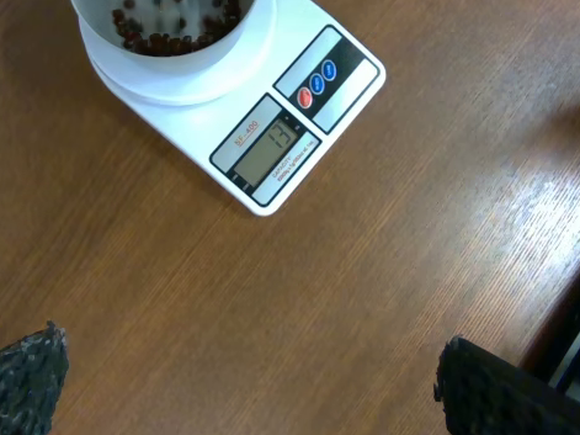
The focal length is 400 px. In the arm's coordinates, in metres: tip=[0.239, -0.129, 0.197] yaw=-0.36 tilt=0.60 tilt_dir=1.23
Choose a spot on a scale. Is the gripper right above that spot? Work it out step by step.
Scale: at (254, 113)
Spot straight below the gripper: (260, 299)
Error right in the image ≈ -0.006 m
Error up in the image ≈ 0.136 m
Image right, in the arm's axes = (cos(yaw), sin(yaw)) = (cos(-0.36), sin(-0.36)) = (0.936, -0.352)
Image up, in the arm's axes = (-sin(yaw), cos(yaw)) = (0.352, 0.936)
Move = error right × image right + error up × image up = -0.006 × (0.936, -0.352) + 0.136 × (0.352, 0.936) = (0.042, 0.129) m
Goal = tip + move = (0.239, -0.129) + (0.042, 0.129) = (0.281, 0.000) m
Distance to move = √(0.042² + 0.129²) = 0.136 m
Lined up (within 0.02 m)? 0.136 ≥ 0.02, so no
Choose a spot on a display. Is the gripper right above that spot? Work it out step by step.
Display: at (271, 147)
Spot straight below the gripper: (260, 299)
Error right in the image ≈ 0.006 m
Error up in the image ≈ 0.111 m
Image right, in the arm's axes = (cos(yaw), sin(yaw)) = (cos(-0.36), sin(-0.36)) = (0.936, -0.352)
Image up, in the arm's axes = (-sin(yaw), cos(yaw)) = (0.352, 0.936)
Move = error right × image right + error up × image up = 0.006 × (0.936, -0.352) + 0.111 × (0.352, 0.936) = (0.045, 0.102) m
Goal = tip + move = (0.239, -0.129) + (0.045, 0.102) = (0.284, -0.027) m
Distance to move = √(0.045² + 0.102²) = 0.111 m
Lined up (within 0.02 m)? 0.111 ≥ 0.02, so no
